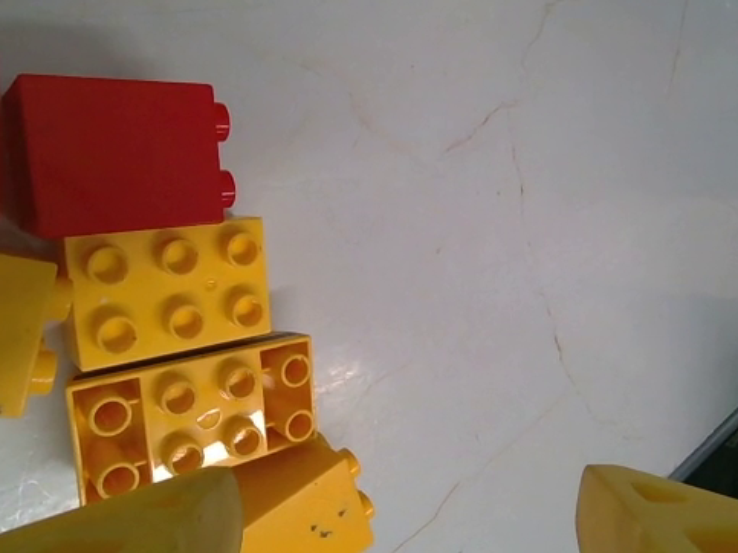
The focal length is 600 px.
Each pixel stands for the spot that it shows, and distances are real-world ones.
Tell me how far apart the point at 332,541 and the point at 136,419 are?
6.5 cm

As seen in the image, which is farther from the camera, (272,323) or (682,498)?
(272,323)

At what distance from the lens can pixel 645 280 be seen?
1.013 feet

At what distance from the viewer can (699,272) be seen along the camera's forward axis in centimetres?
34.3

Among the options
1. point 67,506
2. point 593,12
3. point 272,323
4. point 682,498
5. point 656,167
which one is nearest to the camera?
point 682,498

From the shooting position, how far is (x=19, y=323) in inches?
4.73

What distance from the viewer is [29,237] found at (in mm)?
146

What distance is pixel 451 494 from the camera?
24.1 cm

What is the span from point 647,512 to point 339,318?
0.14 m

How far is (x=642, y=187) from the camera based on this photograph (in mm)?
298

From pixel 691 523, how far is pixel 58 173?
123 mm

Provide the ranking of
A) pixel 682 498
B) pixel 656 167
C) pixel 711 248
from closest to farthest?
pixel 682 498, pixel 656 167, pixel 711 248

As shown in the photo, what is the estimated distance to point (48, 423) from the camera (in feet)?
0.51

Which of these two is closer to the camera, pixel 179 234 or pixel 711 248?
pixel 179 234

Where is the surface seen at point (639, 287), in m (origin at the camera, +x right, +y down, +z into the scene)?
(0.141, 0.006, 0.307)

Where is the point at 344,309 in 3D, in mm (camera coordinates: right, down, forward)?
(-8, 11, 201)

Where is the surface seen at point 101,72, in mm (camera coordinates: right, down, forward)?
(-67, -51, 152)

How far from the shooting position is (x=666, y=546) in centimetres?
6.4

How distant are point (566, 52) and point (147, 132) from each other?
19.2 cm

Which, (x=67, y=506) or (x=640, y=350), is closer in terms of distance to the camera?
(x=67, y=506)

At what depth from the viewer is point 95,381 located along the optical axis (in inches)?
5.53

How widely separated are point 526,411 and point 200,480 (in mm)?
202

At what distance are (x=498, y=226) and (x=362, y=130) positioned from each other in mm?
74
